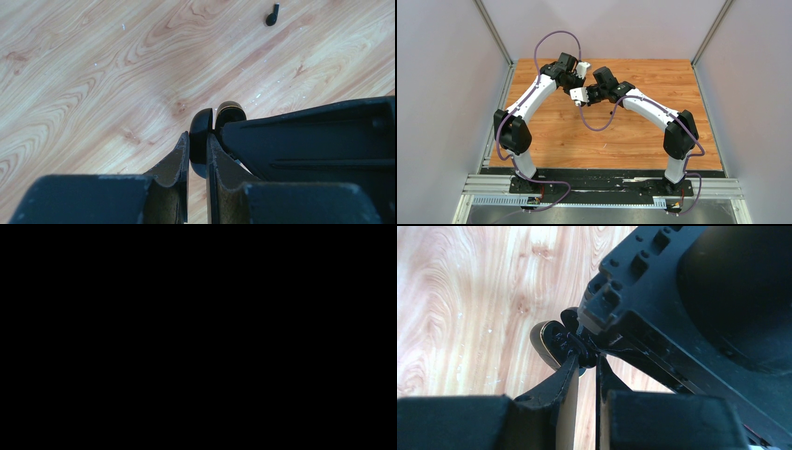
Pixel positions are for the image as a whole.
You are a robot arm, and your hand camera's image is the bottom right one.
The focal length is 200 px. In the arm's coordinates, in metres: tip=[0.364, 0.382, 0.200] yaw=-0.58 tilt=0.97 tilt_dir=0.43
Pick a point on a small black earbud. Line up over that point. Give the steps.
Small black earbud: at (585, 352)
Where the gripper would land: (515, 339)
Error right in the picture ~ 0.000 m
Error up in the picture ~ 0.007 m (measured parallel to the ground, though from here the point appears below the landing spot)
Picture right, in the arm's axes = (cos(yaw), sin(yaw)) = (cos(-0.58), sin(-0.58)) = (0.836, -0.548)
Picture up, in the arm's axes = (-sin(yaw), cos(yaw)) = (0.548, 0.836)
Move = error right * picture right + error up * picture up = 0.000 * (0.836, -0.548) + 0.007 * (0.548, 0.836) = (0.004, 0.006) m
Goal = tip + move = (0.364, 0.382) + (0.004, 0.006) = (0.368, 0.388) m
Length of the move = sqrt(0.004**2 + 0.006**2) = 0.007 m
Lined up before moving (within 0.02 m)? 0.007 < 0.02, so yes
